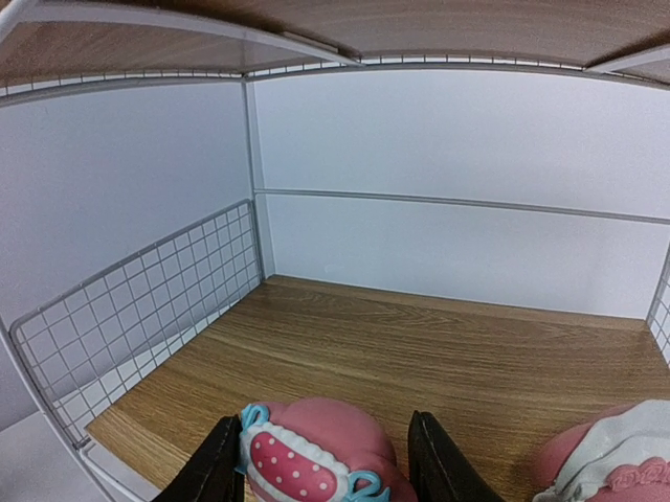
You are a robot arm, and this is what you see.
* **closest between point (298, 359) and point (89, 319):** point (298, 359)
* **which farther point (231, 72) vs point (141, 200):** point (141, 200)
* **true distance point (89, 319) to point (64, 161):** 10.2in
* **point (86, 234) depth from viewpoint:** 19.0in
